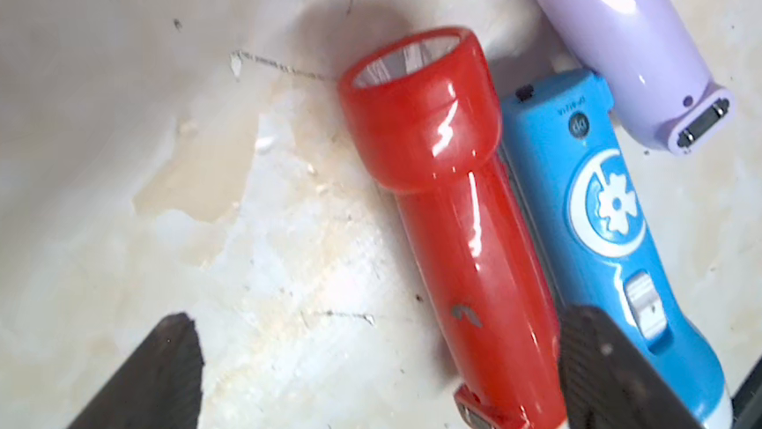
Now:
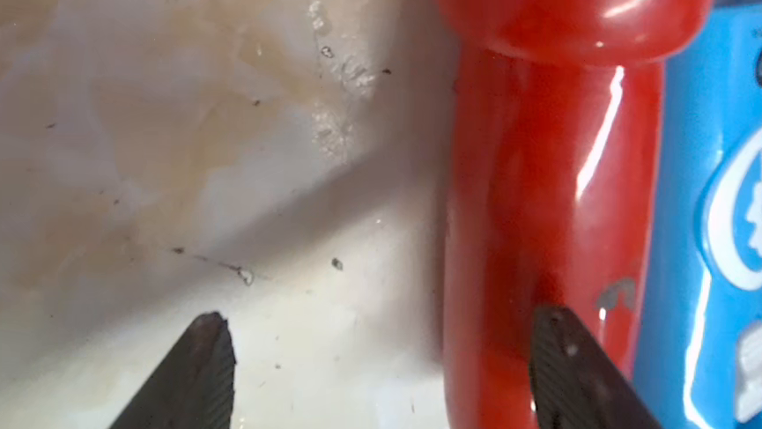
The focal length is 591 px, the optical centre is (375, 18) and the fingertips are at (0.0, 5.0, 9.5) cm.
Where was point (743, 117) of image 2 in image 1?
[571, 160]
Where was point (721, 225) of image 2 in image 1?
[581, 224]
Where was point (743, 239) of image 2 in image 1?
[604, 227]
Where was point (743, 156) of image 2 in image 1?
[581, 181]
